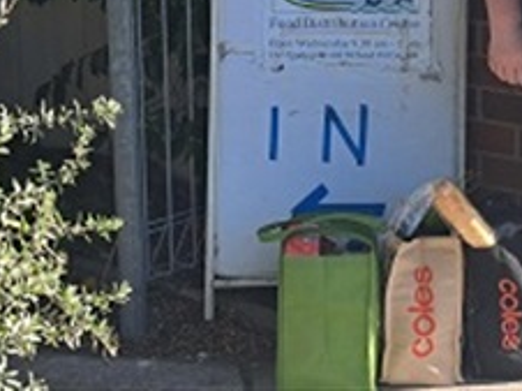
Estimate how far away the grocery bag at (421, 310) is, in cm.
377.7
